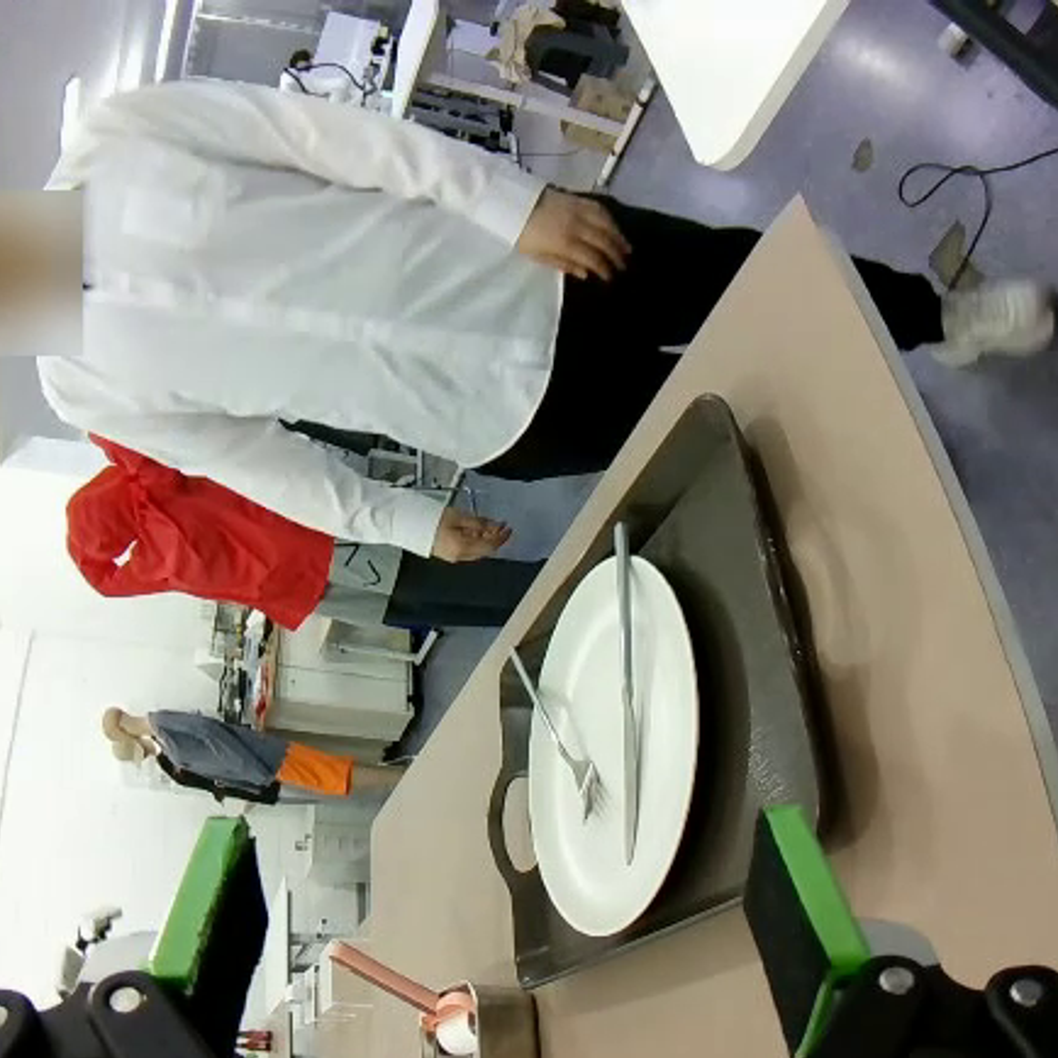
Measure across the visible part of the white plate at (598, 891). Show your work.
True size: about 25.4 cm
Edge pixels: (614, 559), (614, 932)
Apparent size = 932 - 559 = 373 px
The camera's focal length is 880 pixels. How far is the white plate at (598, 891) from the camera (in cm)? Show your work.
Depth = focal length * true size / apparent size = 880 * 25.4 / 373 = 59.9 cm
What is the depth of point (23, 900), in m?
4.49
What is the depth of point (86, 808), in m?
4.91
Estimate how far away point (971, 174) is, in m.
1.40
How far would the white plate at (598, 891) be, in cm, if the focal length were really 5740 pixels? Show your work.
Depth = focal length * true size / apparent size = 5740 * 25.4 / 373 = 390.9 cm
